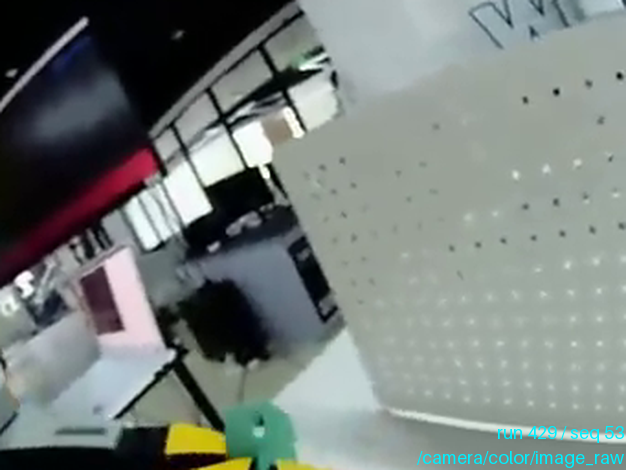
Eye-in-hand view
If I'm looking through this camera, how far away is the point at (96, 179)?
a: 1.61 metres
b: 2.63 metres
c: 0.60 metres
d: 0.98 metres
c
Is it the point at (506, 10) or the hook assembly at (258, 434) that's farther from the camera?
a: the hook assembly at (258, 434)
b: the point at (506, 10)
b
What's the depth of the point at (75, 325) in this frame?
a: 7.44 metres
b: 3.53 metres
b
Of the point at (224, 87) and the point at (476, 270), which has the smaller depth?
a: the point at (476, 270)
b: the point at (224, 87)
a
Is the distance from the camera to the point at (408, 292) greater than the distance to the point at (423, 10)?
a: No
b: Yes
a
